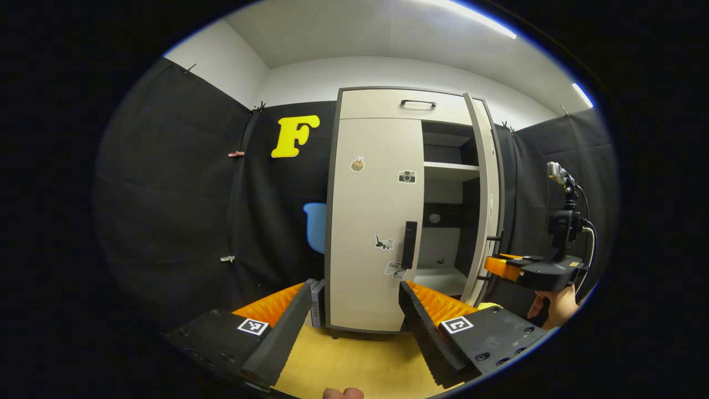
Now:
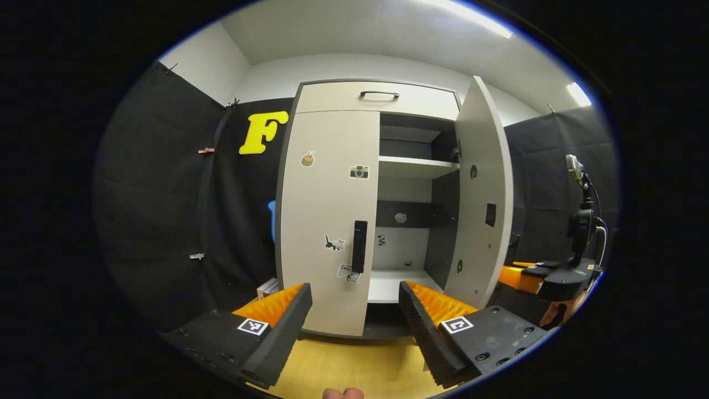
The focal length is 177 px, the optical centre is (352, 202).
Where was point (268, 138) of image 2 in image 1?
[301, 142]
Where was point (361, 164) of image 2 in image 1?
[409, 169]
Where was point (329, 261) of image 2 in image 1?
[378, 259]
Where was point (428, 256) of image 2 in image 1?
[459, 254]
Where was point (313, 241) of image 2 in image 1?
[363, 241]
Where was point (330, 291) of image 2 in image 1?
[376, 288]
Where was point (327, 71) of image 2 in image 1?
[351, 75]
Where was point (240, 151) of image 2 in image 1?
[272, 154]
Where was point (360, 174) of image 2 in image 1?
[408, 178]
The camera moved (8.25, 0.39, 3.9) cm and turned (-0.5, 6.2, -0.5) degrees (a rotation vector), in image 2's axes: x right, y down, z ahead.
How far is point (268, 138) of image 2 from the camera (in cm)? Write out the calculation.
In image 1: (301, 142)
Lens distortion: too large to triangulate
Depth by eye ≈ 87.2 cm
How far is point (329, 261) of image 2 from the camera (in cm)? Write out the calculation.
In image 1: (378, 259)
Lens distortion: too large to triangulate
Depth by eye ≈ 44.7 cm
